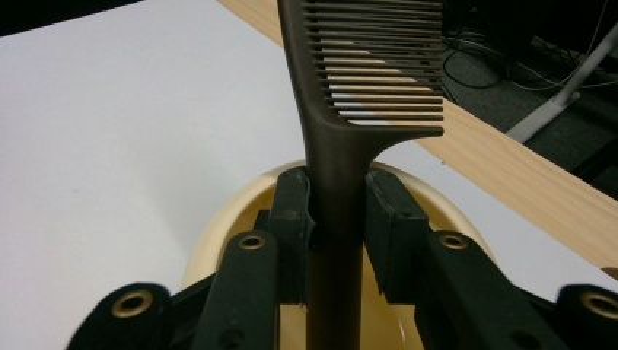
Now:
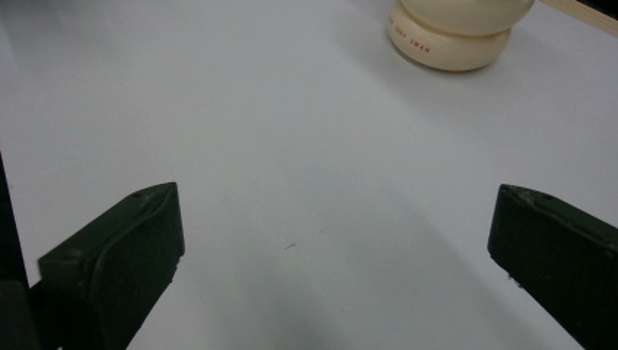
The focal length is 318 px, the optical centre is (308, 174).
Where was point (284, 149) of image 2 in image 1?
out of view
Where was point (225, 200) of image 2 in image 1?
out of view
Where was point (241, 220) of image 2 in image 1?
out of view
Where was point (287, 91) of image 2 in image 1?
out of view
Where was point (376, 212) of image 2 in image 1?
out of view
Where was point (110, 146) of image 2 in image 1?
out of view
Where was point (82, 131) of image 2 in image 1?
out of view
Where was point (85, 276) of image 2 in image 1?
on the gripper
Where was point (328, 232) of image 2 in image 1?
out of view
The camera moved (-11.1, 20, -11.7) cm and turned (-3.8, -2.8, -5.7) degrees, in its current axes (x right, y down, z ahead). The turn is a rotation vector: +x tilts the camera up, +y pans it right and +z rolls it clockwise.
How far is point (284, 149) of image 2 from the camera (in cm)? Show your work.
Same point in image 1: out of view, so can't triangulate
Depth ≈ 21.2 cm
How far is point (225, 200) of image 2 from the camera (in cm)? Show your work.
Same point in image 1: out of view, so can't triangulate
Depth ≈ 18.9 cm
